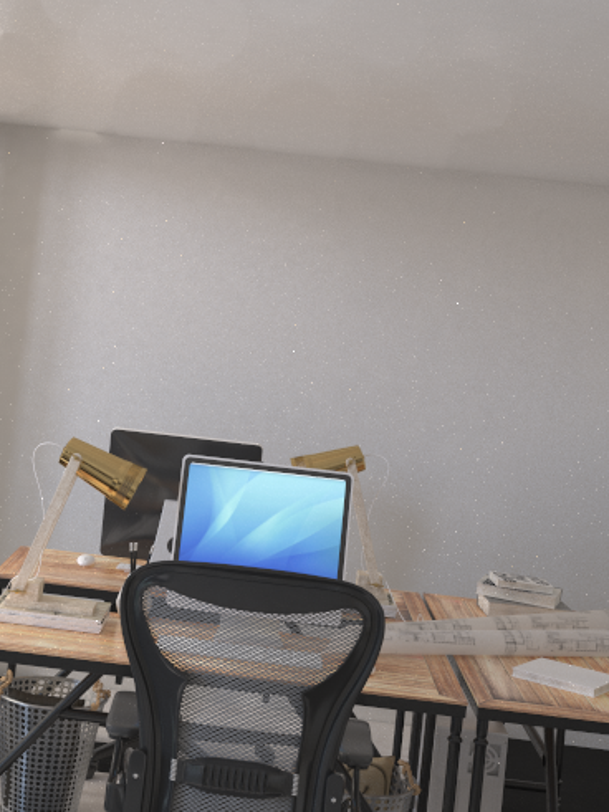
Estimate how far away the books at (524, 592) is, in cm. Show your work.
Edges: (477, 586), (561, 594)
Real size ≈ 27.9 cm
Size in pixels = √((561 − 477)² + (594 − 586)²) = 84 px
Focal length ≈ 1470 px
Depth = focal length × real size ÷ size in pixels = 1470 × 27.9 ÷ 84 = 488.2 cm
